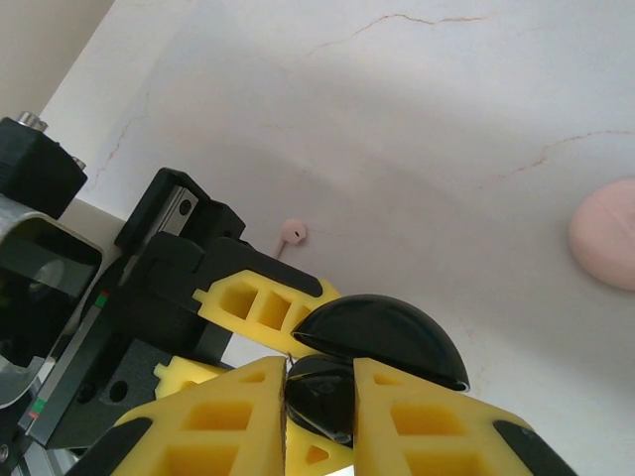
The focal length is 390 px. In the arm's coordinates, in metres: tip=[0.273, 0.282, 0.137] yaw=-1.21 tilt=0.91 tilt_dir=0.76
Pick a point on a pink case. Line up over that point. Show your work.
Pink case: pixel (607, 233)
Spot straight below the gripper: (321, 377)
Offset right in the image ≈ 0.084 m
Offset up in the image ≈ 0.059 m
Image right, in the arm's axes = (cos(yaw), sin(yaw)) = (cos(-1.21), sin(-1.21)) = (0.353, -0.936)
Image up, in the arm's axes = (-sin(yaw), cos(yaw)) = (0.936, 0.353)
Move = offset right × image right + offset up × image up = 0.084 × (0.353, -0.936) + 0.059 × (0.936, 0.353) = (0.085, -0.058) m
New position = tip + move = (0.273, 0.282) + (0.085, -0.058) = (0.358, 0.224) m
Length of the move = √(0.085² + (-0.058)²) = 0.103 m
Lined up already (within 0.02 m)? 0.103 ≥ 0.02, so no
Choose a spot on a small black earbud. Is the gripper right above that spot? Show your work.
Small black earbud: pixel (319, 397)
Spot straight below the gripper: (321, 377)
Offset right in the image ≈ 0.002 m
Offset up in the image ≈ -0.004 m
Image right, in the arm's axes = (cos(yaw), sin(yaw)) = (cos(-1.21), sin(-1.21)) = (0.353, -0.936)
Image up, in the arm's axes = (-sin(yaw), cos(yaw)) = (0.936, 0.353)
Move = offset right × image right + offset up × image up = 0.002 × (0.353, -0.936) + (-0.004) × (0.936, 0.353) = (-0.003, -0.003) m
New position = tip + move = (0.273, 0.282) + (-0.003, -0.003) = (0.270, 0.279) m
Length of the move = √((-0.003)² + (-0.003)²) = 0.004 m
Lined up (within 0.02 m)? 0.004 < 0.02, so yes
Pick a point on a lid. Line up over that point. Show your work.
Lid: pixel (382, 332)
Spot straight below the gripper: (321, 377)
Offset right in the image ≈ 0.015 m
Offset up in the image ≈ 0.011 m
Image right, in the arm's axes = (cos(yaw), sin(yaw)) = (cos(-1.21), sin(-1.21)) = (0.353, -0.936)
Image up, in the arm's axes = (-sin(yaw), cos(yaw)) = (0.936, 0.353)
Move = offset right × image right + offset up × image up = 0.015 × (0.353, -0.936) + 0.011 × (0.936, 0.353) = (0.016, -0.010) m
New position = tip + move = (0.273, 0.282) + (0.016, -0.010) = (0.289, 0.272) m
Length of the move = √(0.016² + (-0.010)²) = 0.019 m
Lined up already (within 0.02 m)? 0.019 < 0.02, so yes
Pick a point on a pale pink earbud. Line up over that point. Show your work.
Pale pink earbud: pixel (294, 233)
Spot straight below the gripper: (321, 377)
Offset right in the image ≈ -0.077 m
Offset up in the image ≈ 0.089 m
Image right, in the arm's axes = (cos(yaw), sin(yaw)) = (cos(-1.21), sin(-1.21)) = (0.353, -0.936)
Image up, in the arm's axes = (-sin(yaw), cos(yaw)) = (0.936, 0.353)
Move = offset right × image right + offset up × image up = -0.077 × (0.353, -0.936) + 0.089 × (0.936, 0.353) = (0.056, 0.103) m
New position = tip + move = (0.273, 0.282) + (0.056, 0.103) = (0.329, 0.385) m
Length of the move = √(0.056² + 0.103²) = 0.117 m
Lined up already (within 0.02 m)? 0.117 ≥ 0.02, so no
